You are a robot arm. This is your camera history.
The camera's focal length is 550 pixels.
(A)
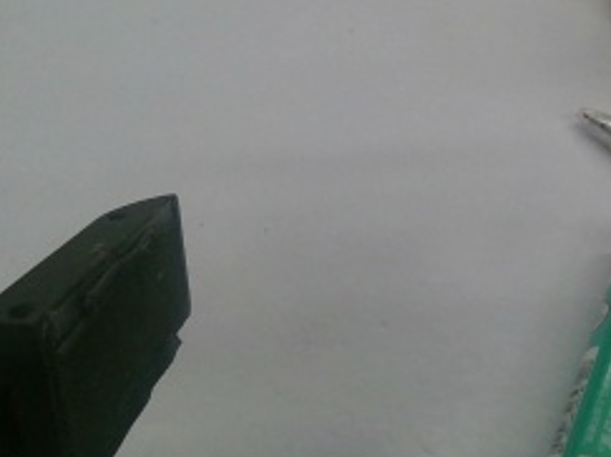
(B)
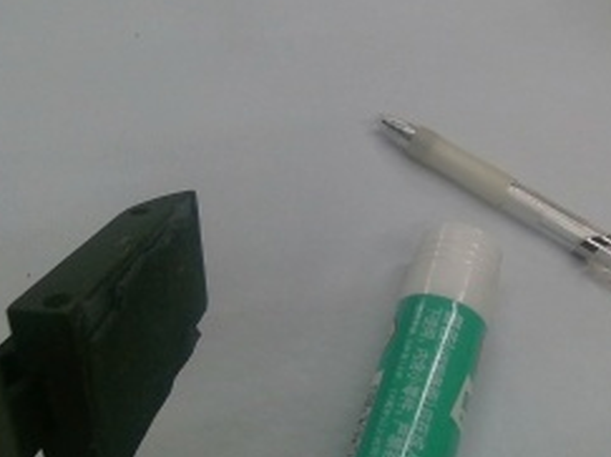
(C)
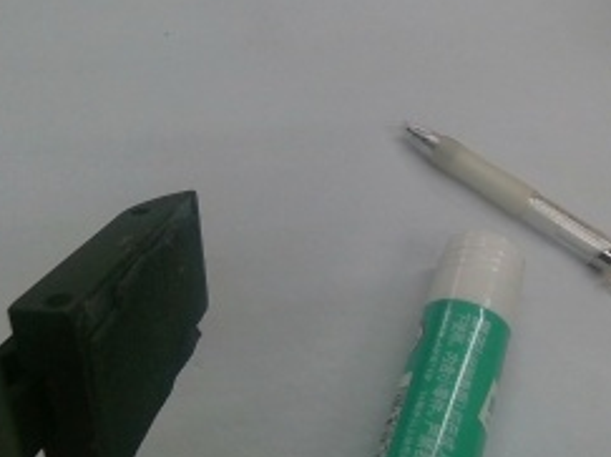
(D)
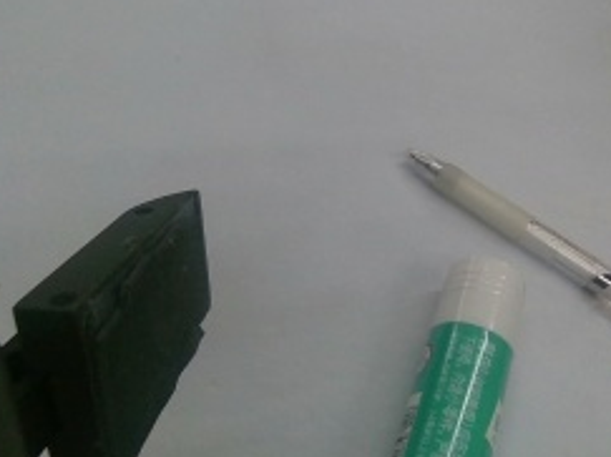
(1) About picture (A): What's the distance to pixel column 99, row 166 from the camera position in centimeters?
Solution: 19.6
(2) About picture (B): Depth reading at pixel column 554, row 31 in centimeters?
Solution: 24.3
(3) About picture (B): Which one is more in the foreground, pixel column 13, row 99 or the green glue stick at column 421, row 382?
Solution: green glue stick at column 421, row 382
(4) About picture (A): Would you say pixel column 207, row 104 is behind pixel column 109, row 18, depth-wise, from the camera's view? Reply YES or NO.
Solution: NO
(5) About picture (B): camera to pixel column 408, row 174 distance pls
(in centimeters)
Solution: 19.1
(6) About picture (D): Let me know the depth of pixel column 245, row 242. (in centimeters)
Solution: 18.3
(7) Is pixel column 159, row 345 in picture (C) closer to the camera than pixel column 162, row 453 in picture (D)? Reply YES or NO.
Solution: YES
